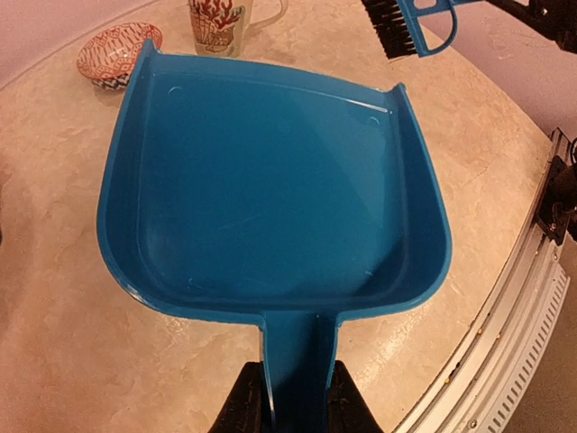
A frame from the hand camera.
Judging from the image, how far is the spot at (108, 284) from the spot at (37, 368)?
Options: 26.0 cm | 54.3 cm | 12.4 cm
12.4 cm
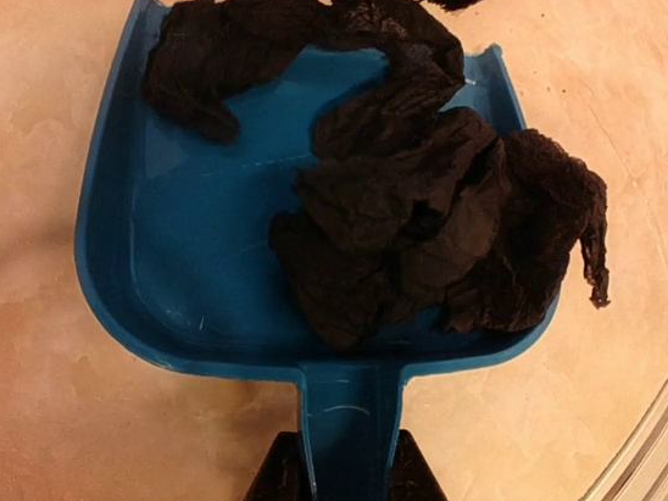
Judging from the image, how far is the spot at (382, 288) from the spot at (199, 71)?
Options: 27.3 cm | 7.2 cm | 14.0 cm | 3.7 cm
7.2 cm
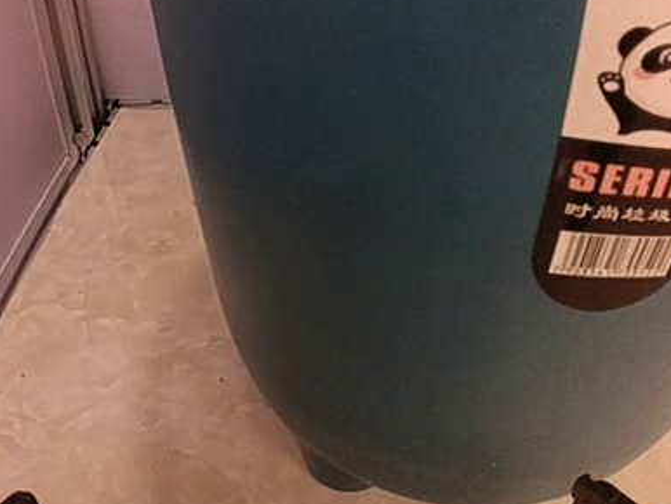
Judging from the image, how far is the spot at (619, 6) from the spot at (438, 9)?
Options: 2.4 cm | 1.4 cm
2.4 cm
